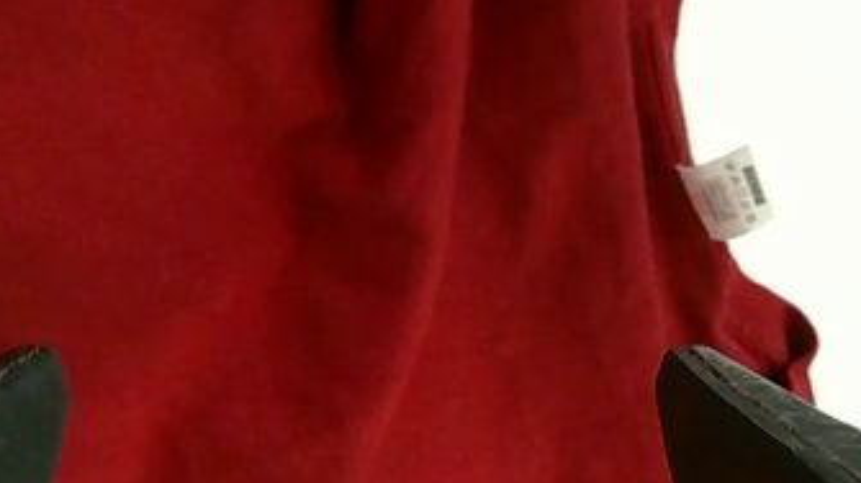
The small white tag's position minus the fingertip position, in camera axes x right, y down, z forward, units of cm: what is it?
[10.1, -3.6, 14.2]
